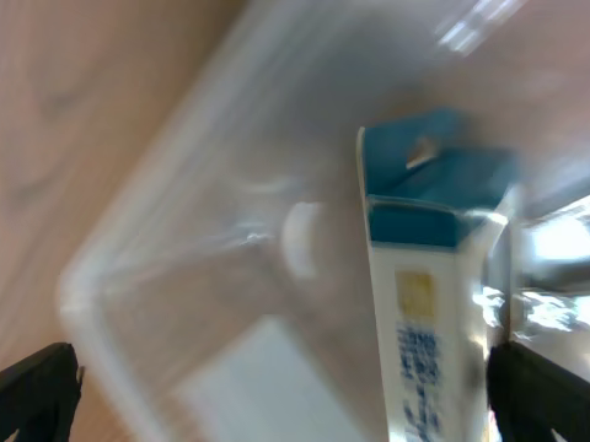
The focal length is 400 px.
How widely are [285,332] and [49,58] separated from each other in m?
0.233

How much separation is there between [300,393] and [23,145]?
0.262 metres

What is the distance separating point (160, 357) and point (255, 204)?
13.7cm

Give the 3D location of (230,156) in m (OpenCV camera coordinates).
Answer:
(-0.034, -0.034, 0.214)

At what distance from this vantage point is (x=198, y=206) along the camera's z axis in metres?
0.230

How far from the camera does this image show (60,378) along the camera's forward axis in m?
0.086

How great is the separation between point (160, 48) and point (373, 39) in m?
0.120

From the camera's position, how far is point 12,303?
1.130 feet

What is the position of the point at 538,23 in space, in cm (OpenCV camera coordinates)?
(8.8, -7.1, 14.2)

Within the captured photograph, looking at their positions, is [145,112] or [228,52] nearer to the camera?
[228,52]

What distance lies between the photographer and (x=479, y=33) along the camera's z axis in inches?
5.95

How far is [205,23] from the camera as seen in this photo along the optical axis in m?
0.204

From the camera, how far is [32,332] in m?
0.339

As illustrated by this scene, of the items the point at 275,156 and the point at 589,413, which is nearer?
the point at 589,413

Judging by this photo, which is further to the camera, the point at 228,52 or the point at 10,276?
the point at 10,276

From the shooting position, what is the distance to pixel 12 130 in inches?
11.61

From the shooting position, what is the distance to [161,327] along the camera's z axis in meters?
0.264

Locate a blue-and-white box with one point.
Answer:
(432, 306)
